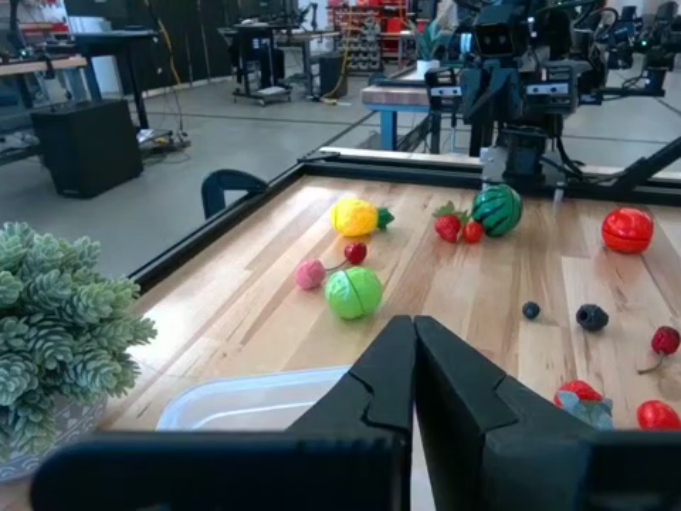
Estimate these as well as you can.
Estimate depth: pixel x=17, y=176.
approx. 10.9 feet
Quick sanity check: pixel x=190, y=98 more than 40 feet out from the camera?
no
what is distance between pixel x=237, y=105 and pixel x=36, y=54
approx. 7.8 feet
